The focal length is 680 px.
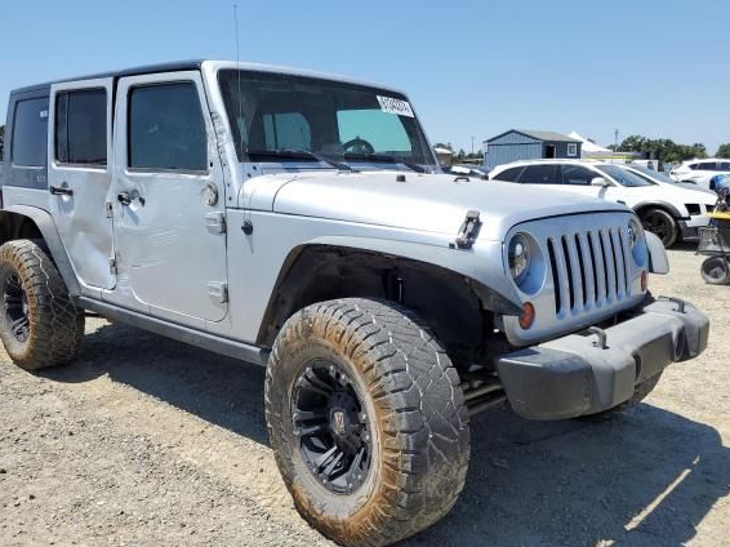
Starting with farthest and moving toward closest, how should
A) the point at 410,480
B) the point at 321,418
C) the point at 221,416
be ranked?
the point at 221,416 → the point at 321,418 → the point at 410,480

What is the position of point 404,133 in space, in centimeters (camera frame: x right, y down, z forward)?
(25, -90, 438)

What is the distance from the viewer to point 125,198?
156 inches

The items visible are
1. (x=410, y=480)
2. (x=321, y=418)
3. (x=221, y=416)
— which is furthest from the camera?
(x=221, y=416)

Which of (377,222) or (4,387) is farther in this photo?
(4,387)

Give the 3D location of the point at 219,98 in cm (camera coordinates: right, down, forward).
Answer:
(-73, -88, 344)

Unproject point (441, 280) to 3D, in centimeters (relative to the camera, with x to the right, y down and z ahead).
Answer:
(33, 3, 291)

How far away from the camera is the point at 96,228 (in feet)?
14.1

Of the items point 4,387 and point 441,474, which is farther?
point 4,387

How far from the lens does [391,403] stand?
2.47 metres

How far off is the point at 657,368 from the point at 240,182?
206 centimetres

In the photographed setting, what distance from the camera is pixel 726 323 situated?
6628 mm

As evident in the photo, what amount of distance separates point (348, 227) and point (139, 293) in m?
1.74

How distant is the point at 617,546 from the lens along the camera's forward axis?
9.33 ft

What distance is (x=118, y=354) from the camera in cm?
549

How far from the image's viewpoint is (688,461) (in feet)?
12.0

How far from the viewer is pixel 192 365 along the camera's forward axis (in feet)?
17.0

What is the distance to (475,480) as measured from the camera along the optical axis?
11.2ft

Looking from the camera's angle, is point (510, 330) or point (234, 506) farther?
point (234, 506)

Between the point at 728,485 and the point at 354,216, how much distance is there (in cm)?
232

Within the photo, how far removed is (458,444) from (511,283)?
62 centimetres

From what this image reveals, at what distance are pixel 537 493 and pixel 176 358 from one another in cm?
316

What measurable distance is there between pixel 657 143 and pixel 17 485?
68635 millimetres
